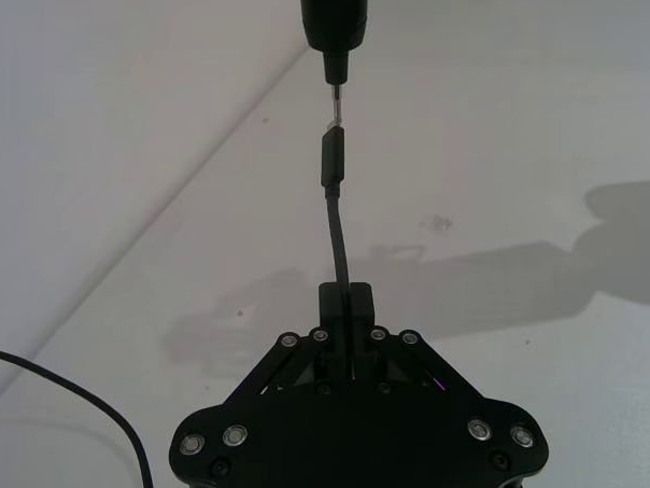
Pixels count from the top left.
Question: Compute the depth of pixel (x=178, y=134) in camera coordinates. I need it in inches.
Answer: 18.5 inches or so.

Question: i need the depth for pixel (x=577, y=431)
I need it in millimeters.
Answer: Close to 240 millimeters.

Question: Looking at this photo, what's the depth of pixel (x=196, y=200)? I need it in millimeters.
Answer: Maybe 459 millimeters.

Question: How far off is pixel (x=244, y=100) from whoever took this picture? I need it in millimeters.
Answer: About 562 millimeters from the camera.

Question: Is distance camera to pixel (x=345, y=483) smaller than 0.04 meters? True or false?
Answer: False

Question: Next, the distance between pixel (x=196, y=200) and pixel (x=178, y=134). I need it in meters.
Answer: Somewhere around 0.080 meters.

